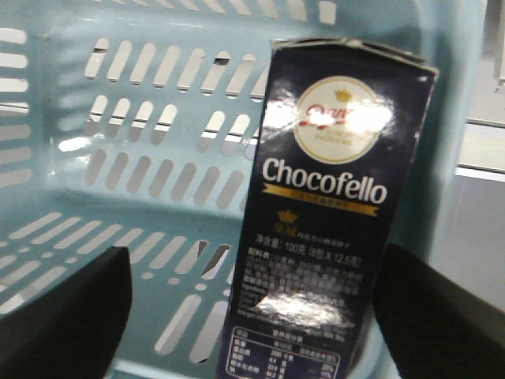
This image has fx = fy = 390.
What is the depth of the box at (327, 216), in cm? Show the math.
Physical size ≈ 3.9 cm
Edge pixels: (246, 202), (390, 227)
Size in the image = √((390 - 246)² + (227 - 202)²) = 146 px
Depth = focal length × physical size / size in the image = 390 × 3.9 / 146 = 10.4 cm
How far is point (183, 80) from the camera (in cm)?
28.1
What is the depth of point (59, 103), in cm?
30.4
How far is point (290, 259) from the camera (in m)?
0.109
